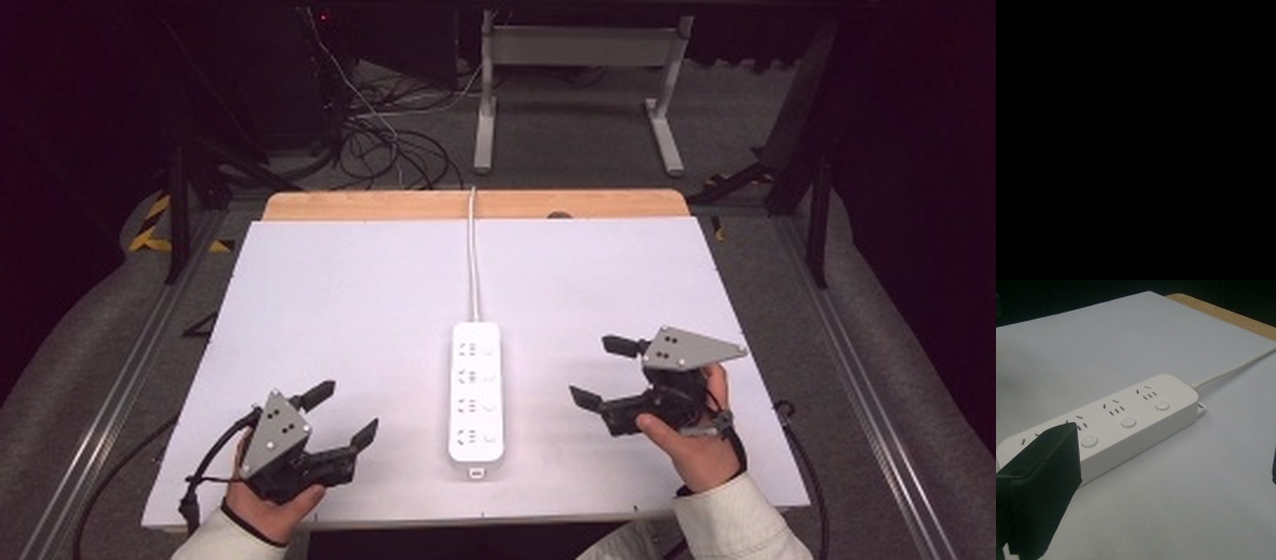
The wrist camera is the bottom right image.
Which is closer: pixel column 1101, row 455, pixel column 1048, row 356? -> It's pixel column 1101, row 455.
Which of the strip at column 1117, row 426 and pixel column 1259, row 528 is at the greater distance from the camera? -> My answer is the strip at column 1117, row 426.
what is distance of pixel column 1270, row 527 to the camera -> About 19.8 centimetres.
For the log: distance between the strip at column 1117, row 426 and pixel column 1270, row 527? -> It's about 15.7 centimetres.
Is it more than 90 centimetres from the camera to pixel column 1221, row 312? (Y/N) -> N.
What's the difference between how far pixel column 1037, row 334 is and how far pixel column 1110, row 360 is from the camera? -> 7.8 centimetres.
